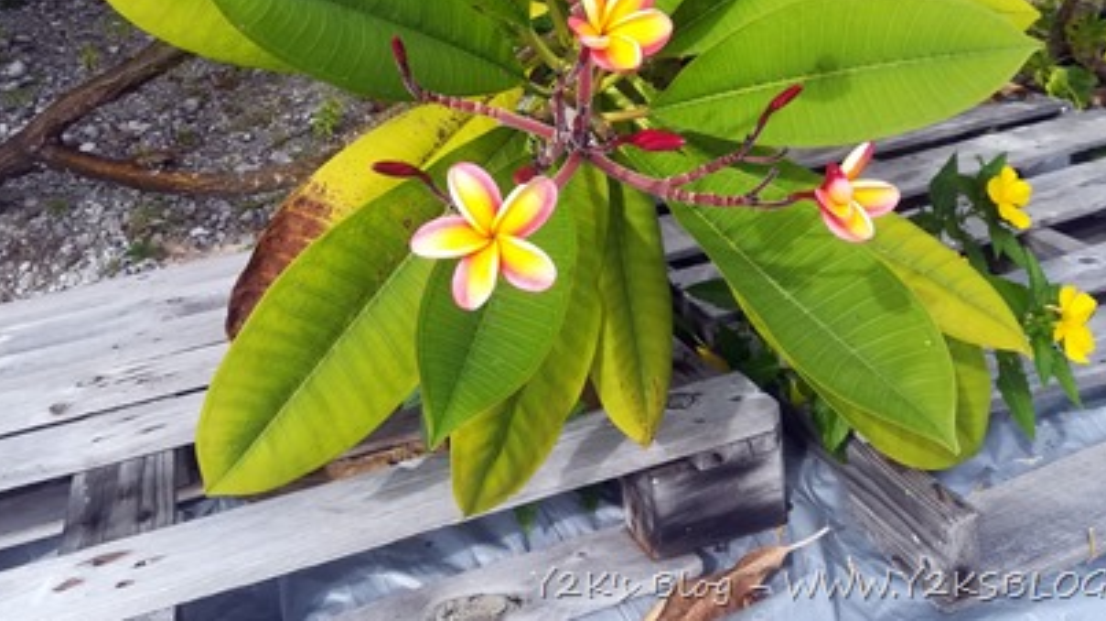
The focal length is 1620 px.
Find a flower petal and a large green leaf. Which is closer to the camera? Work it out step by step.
Flower petal: pixel (445, 237), depth ≈ 72.2 cm
Large green leaf: pixel (846, 67), depth ≈ 90.2 cm
Comparison: 72.2 < 90.2
Closer to the camera: flower petal
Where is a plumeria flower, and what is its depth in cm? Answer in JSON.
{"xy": [489, 234], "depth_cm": 73.0}
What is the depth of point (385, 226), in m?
0.92
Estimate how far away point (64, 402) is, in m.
1.23
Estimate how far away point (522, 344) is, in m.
0.86
